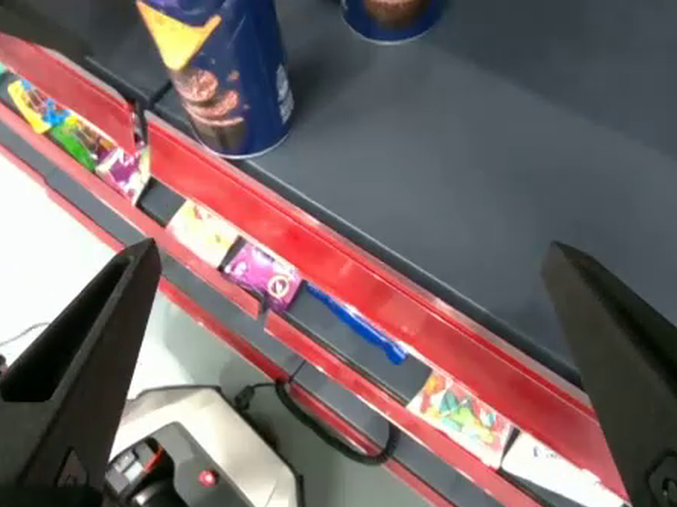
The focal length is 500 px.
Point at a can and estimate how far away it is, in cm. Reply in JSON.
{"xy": [215, 35], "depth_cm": 21.1}
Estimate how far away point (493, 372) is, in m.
0.255
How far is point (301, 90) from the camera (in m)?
0.320
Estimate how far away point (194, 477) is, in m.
0.939
